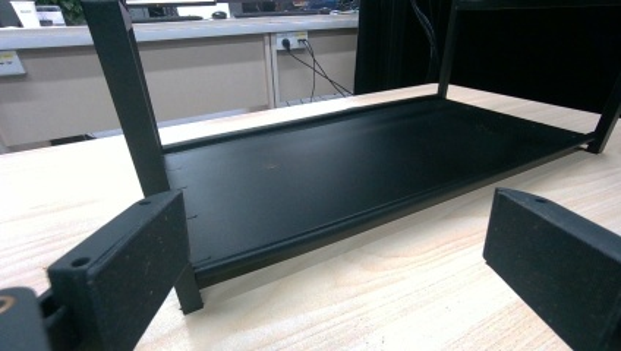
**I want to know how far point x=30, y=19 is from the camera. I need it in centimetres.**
Approximately 133.1 centimetres.

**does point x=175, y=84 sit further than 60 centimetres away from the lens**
yes

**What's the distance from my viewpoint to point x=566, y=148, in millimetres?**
276 millimetres from the camera.

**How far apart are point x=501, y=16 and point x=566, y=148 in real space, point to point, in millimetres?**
That's roughly 1001 millimetres.

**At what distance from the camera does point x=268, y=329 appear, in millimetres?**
Roughly 137 millimetres.

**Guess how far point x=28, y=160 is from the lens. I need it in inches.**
About 12.8 inches.

